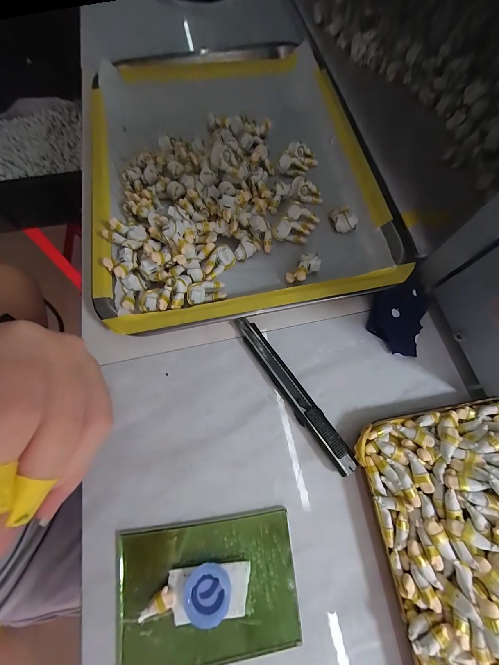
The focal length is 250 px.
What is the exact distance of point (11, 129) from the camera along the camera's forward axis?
0.63 metres

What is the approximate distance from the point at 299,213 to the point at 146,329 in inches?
6.55

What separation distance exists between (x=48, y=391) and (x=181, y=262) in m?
0.13

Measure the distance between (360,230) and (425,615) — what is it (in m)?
0.26

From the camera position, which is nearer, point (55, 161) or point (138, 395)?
point (138, 395)

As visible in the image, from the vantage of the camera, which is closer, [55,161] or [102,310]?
[102,310]

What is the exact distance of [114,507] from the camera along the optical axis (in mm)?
166

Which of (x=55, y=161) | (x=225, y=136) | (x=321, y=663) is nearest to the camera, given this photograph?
(x=321, y=663)

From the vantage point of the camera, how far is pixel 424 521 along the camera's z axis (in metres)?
0.15

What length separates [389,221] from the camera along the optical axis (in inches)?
8.62

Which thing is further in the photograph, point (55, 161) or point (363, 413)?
point (55, 161)

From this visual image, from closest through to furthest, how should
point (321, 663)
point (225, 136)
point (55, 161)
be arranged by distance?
point (321, 663) < point (225, 136) < point (55, 161)

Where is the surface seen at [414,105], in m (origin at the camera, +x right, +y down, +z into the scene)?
(0.183, -0.252, 0.278)

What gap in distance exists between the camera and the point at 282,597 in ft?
0.48

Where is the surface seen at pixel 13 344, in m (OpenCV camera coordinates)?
(-0.099, 0.005, 0.105)

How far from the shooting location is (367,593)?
0.497 ft

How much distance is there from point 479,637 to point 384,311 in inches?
7.33

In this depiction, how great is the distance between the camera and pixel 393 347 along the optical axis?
201 mm

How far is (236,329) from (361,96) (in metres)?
0.33

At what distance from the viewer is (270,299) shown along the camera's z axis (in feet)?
0.64

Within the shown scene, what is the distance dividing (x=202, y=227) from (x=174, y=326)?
91mm

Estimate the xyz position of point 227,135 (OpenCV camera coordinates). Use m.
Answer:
(-0.022, -0.204, 0.260)

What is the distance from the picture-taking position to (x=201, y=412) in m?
0.19
